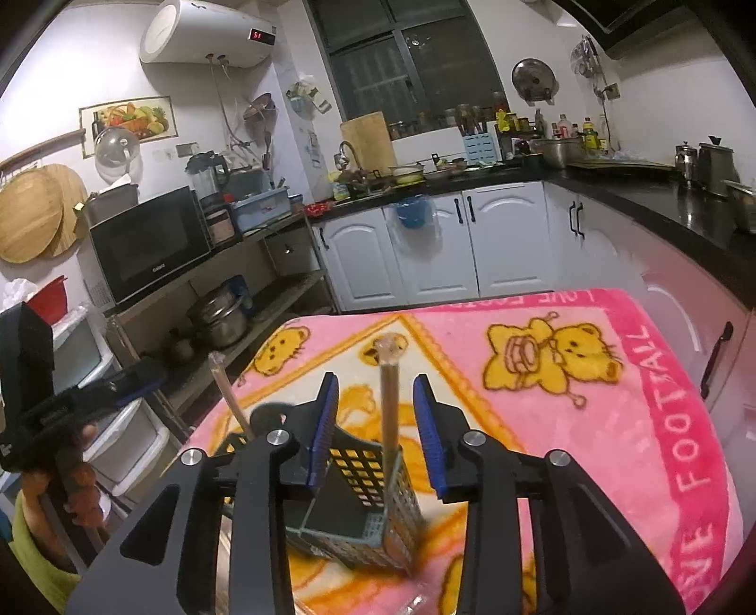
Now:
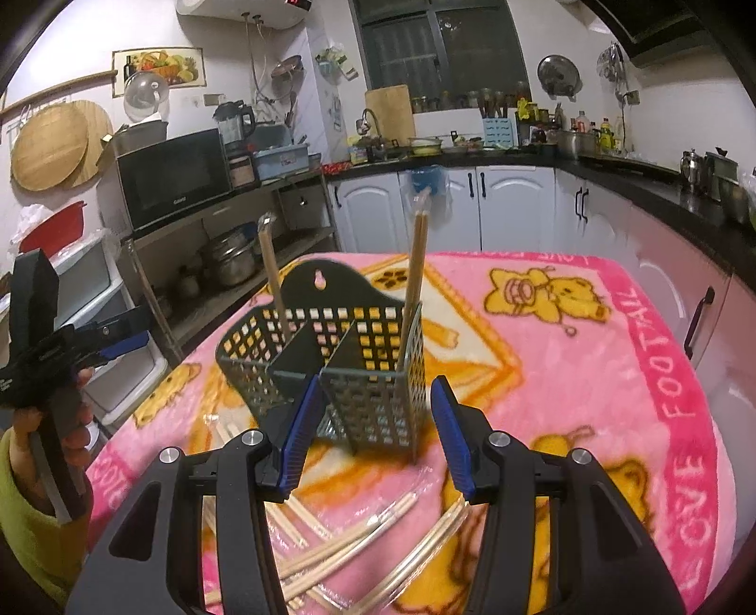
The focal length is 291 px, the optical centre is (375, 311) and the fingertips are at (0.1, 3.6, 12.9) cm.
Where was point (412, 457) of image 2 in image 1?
[408, 573]
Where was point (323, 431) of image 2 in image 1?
[318, 551]
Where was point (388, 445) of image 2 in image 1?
[383, 567]
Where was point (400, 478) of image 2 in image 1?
[398, 593]
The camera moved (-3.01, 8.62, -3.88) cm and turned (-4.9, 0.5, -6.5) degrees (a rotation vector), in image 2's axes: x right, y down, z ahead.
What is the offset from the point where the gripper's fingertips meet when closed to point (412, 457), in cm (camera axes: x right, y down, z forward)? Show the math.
Match in image 1: (408, 573)
Lens distortion: too large to triangulate
Estimated depth ≈ 23.0 cm
Right of the camera ≈ 3.2 cm
Down from the camera ≈ 12.8 cm
Offset = (right, down, depth) − fingertips = (3.2, 12.8, 23.0) − (0.1, 3.6, 12.9) = (3.1, 9.2, 10.1) cm
If I closed now, would that point be between the fingertips? no
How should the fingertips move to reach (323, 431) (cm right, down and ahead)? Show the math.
Match in image 1: (318, 551)
Lens distortion: too large to triangulate
Estimated depth ≈ 25.9 cm
Right of the camera ≈ -4.9 cm
Down from the camera ≈ 11.6 cm
Offset = (right, down, depth) − fingertips = (-4.9, 11.6, 25.9) − (0.1, 3.6, 12.9) = (-5.0, 8.0, 13.0) cm
If I closed now, would that point be between the fingertips? no
